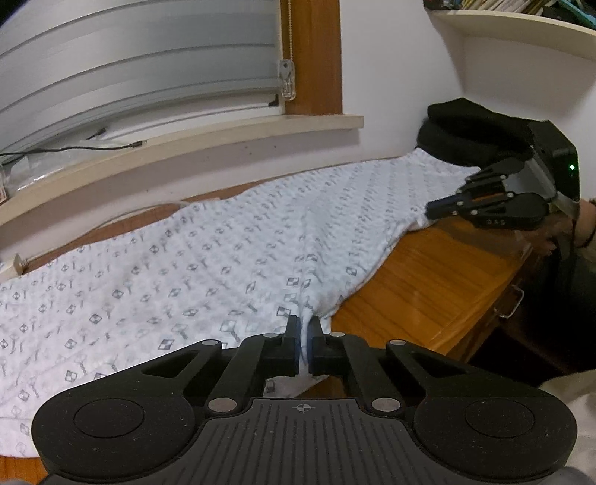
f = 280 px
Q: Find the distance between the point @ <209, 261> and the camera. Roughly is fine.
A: Around 11 inches.
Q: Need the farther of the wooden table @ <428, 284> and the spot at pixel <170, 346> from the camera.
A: Farther: the wooden table @ <428, 284>
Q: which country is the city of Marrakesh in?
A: Marrakesh is in Morocco.
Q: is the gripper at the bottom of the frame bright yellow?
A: No, it's black.
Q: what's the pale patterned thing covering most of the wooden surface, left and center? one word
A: Cloth
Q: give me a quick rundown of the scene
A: A pale patterned cloth is spread over a brown wooden surface, with a black gripper in the foreground pinching its edge. A second black gripper device is at the right, near a dark soft item by the wall. Behind the surface there's a ledge below a grey slatted window covering, and a shelf sits at the top right.
